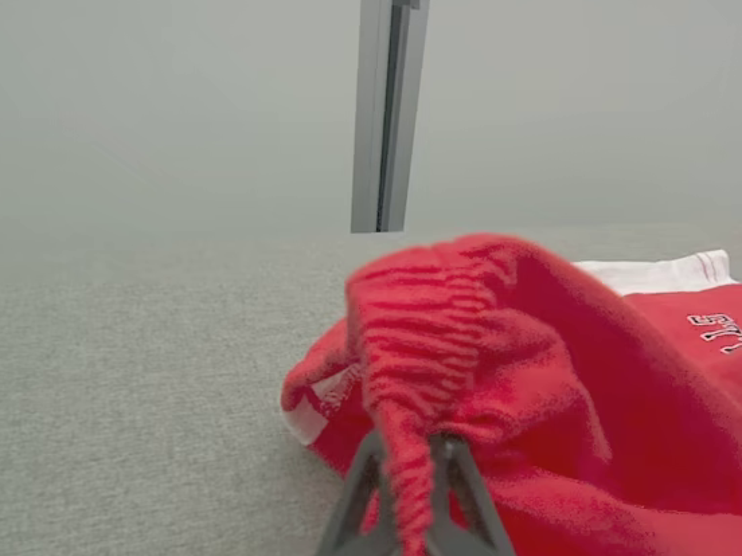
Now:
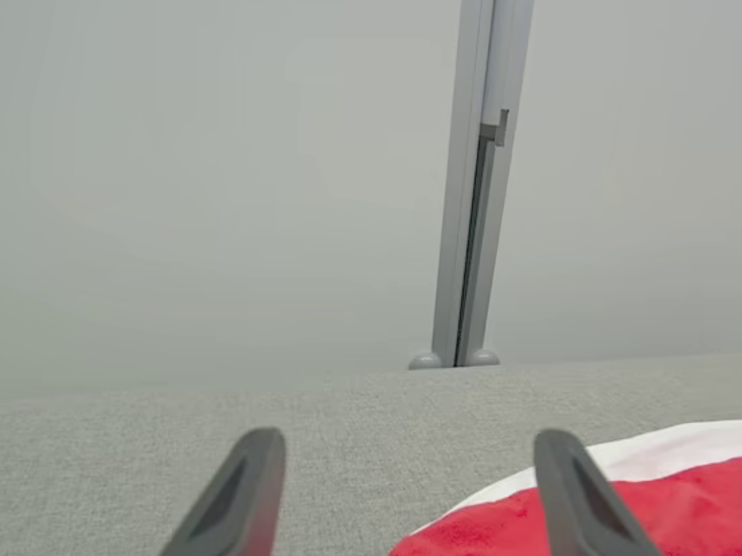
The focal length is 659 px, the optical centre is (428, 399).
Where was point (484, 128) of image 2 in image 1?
out of view
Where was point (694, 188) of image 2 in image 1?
[614, 64]
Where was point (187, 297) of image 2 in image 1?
[85, 173]
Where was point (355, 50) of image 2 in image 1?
out of view
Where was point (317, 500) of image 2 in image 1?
[212, 336]
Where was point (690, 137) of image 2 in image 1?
[611, 7]
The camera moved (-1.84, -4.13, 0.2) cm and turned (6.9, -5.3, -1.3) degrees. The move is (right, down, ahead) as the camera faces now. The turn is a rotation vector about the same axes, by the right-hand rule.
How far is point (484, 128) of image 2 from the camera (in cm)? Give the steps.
Match in image 1: out of view, so can't triangulate
Estimated depth ≈ 67.7 cm
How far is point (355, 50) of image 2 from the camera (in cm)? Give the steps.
Match in image 1: out of view, so can't triangulate
Estimated depth ≈ 60.6 cm
